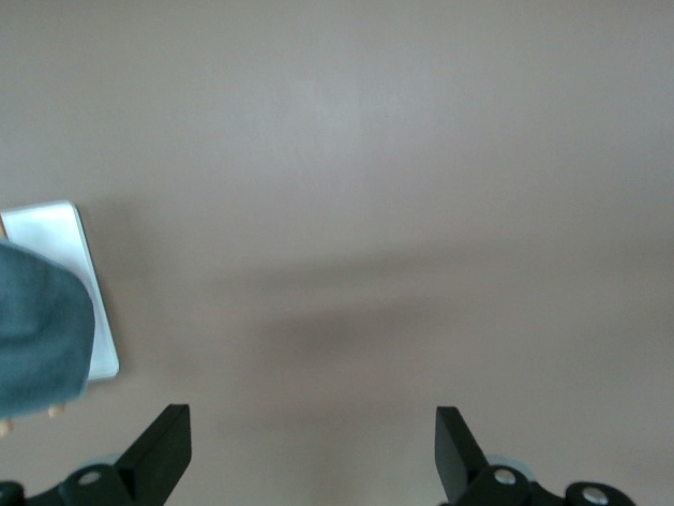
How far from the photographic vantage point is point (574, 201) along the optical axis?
0.52 metres

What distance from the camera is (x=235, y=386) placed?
574 millimetres

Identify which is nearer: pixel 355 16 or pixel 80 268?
pixel 355 16

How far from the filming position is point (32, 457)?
60.0 centimetres

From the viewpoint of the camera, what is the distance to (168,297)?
1.815ft

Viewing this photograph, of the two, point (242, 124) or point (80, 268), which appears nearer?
point (242, 124)

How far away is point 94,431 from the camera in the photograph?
1.939 feet

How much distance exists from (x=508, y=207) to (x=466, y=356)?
20.6 centimetres

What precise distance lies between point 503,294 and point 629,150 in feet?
0.77

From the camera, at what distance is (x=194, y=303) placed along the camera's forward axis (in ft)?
1.82

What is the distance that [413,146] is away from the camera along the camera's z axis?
51.2 centimetres

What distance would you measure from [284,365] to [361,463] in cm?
18.6

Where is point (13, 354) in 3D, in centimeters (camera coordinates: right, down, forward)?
(-35.1, 11.0, 45.0)

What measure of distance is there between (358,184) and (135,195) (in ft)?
0.93

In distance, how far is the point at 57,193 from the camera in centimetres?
53.1

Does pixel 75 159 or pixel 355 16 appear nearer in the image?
pixel 355 16

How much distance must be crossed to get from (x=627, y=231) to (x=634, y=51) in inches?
8.45

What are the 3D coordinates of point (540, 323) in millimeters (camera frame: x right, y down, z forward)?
(273, 94, 549)

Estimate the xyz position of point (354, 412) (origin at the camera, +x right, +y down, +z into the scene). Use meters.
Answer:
(0.024, 0.223, 0.578)

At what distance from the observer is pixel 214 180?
524 millimetres

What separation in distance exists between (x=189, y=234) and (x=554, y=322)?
1.627ft
